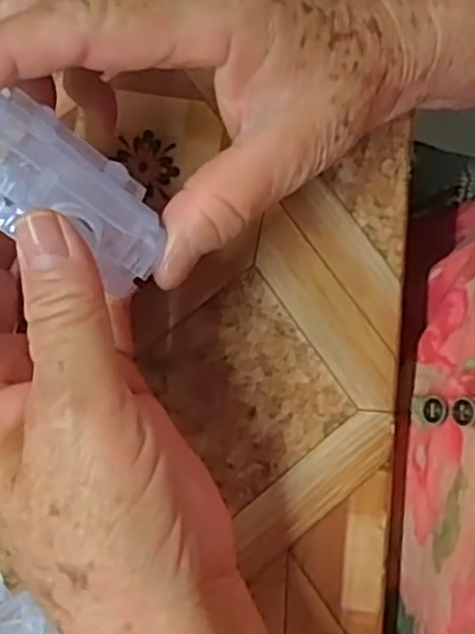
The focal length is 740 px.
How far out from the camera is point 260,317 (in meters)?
0.281

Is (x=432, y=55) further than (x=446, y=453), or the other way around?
(x=446, y=453)

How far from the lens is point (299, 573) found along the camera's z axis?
0.870ft

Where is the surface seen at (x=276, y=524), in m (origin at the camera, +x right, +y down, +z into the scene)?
(0.013, 0.073, 0.267)

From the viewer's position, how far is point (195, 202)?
0.219 m

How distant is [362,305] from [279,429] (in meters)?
0.057

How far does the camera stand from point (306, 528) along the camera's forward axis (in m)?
0.268

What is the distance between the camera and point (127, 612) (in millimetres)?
177

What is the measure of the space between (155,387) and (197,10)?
0.431ft

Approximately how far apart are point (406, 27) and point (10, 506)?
0.622ft

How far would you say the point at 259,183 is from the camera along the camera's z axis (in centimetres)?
22.4

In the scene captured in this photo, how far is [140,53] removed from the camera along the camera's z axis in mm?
201

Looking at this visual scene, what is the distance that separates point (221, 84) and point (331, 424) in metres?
0.127

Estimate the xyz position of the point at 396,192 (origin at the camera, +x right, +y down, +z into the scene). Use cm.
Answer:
(6.0, -4.8, 29.8)

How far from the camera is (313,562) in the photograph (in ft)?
0.875

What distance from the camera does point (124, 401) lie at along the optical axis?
182mm

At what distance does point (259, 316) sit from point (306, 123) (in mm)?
80

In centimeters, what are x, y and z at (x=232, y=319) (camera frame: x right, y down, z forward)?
(-0.3, 0.1, 28.1)

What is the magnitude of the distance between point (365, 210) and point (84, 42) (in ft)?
0.455
